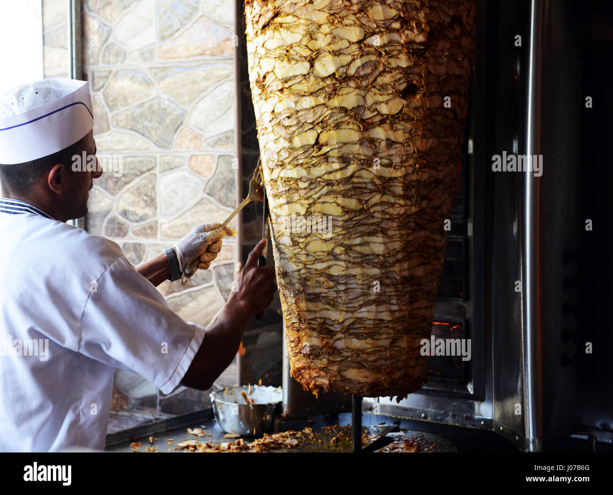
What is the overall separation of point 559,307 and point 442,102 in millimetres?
923

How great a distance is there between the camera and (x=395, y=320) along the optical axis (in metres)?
1.30

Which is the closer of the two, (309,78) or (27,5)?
(309,78)

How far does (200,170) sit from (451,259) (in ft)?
5.84

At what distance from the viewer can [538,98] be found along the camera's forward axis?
176 cm

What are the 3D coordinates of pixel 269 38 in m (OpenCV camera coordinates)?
(-0.08, -0.45, 1.26)

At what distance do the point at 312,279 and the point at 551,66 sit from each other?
1.08 metres

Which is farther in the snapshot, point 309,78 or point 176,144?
point 176,144

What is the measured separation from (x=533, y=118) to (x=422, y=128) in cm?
70

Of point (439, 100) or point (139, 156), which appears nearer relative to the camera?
point (439, 100)

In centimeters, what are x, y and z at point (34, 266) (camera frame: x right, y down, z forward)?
(-66, 5, 142)

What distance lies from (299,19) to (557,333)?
4.14ft

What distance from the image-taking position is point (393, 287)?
4.20ft

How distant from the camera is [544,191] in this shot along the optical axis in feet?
5.86

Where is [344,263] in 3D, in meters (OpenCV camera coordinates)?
(0.08, 0.03, 1.27)

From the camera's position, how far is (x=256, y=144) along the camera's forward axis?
333 centimetres

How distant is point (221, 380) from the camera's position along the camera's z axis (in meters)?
3.24

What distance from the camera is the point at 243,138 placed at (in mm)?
3221

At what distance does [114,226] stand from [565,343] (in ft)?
8.86

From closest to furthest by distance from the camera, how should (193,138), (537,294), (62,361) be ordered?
(62,361), (537,294), (193,138)

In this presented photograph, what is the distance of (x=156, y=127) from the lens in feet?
11.3

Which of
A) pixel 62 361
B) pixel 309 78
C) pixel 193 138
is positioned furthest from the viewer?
pixel 193 138

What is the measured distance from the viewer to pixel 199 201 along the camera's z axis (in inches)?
131
